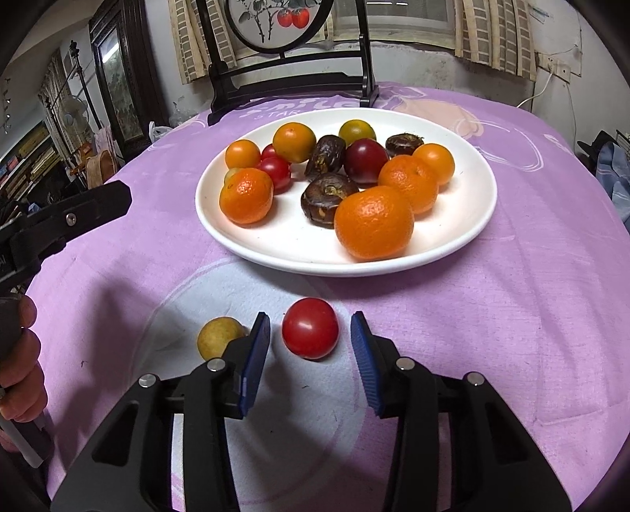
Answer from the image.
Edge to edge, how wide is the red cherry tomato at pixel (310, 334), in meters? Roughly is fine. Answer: 0.03 meters
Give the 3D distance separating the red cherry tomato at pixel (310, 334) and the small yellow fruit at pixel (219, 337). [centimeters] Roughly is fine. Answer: 5 centimeters
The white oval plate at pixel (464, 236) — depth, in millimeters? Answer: 107 millimeters
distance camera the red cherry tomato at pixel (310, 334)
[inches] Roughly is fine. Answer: 4 inches
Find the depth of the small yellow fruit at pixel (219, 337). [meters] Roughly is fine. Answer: 0.11 meters
